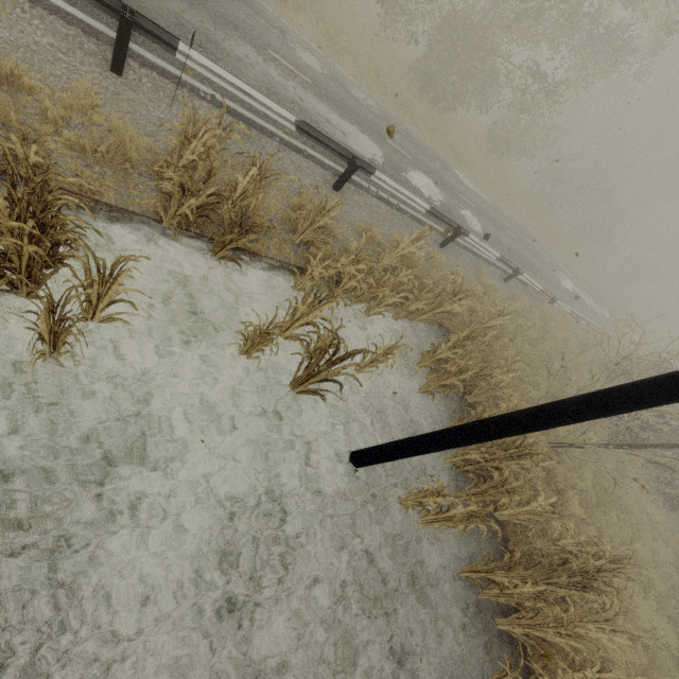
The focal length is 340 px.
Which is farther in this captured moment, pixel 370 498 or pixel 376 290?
pixel 376 290

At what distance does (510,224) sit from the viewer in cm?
2119

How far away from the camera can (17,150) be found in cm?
385

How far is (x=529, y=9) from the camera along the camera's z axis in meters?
15.3

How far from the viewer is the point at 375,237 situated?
894cm

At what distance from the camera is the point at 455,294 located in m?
8.10

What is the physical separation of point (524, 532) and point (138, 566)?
25.3 feet

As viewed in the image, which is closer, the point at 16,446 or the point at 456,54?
the point at 16,446

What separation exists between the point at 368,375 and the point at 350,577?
3545mm

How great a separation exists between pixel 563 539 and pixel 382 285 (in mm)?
6643

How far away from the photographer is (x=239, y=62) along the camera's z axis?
27.8ft

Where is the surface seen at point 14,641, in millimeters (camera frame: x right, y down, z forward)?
(-2771, 2572, 2893)

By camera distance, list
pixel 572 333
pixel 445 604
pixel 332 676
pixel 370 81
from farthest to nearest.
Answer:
pixel 572 333
pixel 370 81
pixel 445 604
pixel 332 676

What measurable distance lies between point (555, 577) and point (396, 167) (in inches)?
491

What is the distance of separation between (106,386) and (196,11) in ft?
31.1

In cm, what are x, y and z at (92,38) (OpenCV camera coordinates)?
(-433, -528, 596)

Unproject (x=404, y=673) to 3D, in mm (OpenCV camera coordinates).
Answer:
(915, 4680, 4762)

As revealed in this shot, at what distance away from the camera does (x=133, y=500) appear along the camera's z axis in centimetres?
382

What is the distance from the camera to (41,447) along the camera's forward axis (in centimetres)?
356

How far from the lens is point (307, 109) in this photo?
32.0 feet

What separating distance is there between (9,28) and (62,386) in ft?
18.2

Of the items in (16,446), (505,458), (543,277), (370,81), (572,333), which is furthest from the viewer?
(543,277)

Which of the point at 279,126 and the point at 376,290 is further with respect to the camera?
the point at 279,126
